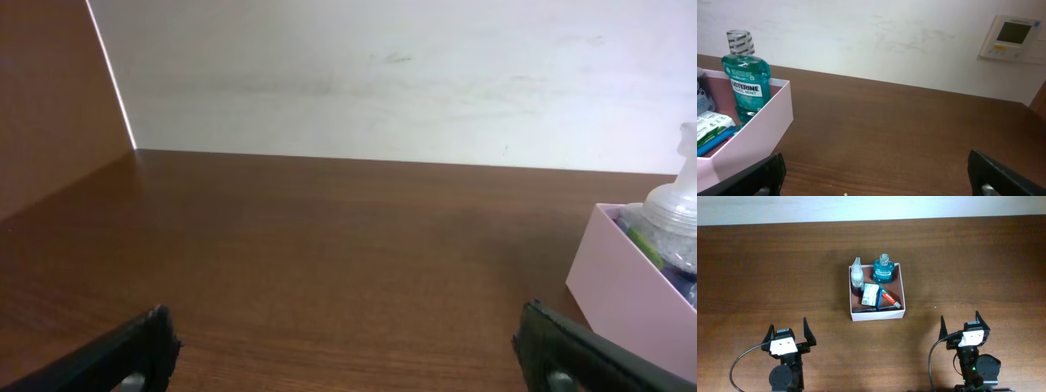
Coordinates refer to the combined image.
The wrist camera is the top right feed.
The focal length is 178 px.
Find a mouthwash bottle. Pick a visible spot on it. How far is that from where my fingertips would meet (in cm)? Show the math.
Where the fingertips would meet: at (869, 162), depth: about 9.5 cm
Mouthwash bottle: at (745, 76), depth: about 28.8 cm
Ahead = object depth - fingertip depth = 28.8 - 9.5 = 19.3 cm
Right of the fingertips: about -20.4 cm
Down from the fingertips: about -6.9 cm
Straight-line distance = sqrt(ahead^2 + right^2 + down^2) = sqrt(19.3^2 + (-20.4)^2 + (-6.9)^2) = 28.9 cm
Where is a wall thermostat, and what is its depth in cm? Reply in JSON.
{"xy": [1012, 37], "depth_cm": 52.1}
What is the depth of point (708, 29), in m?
0.58
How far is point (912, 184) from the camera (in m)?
0.28
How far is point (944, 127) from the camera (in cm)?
43.3
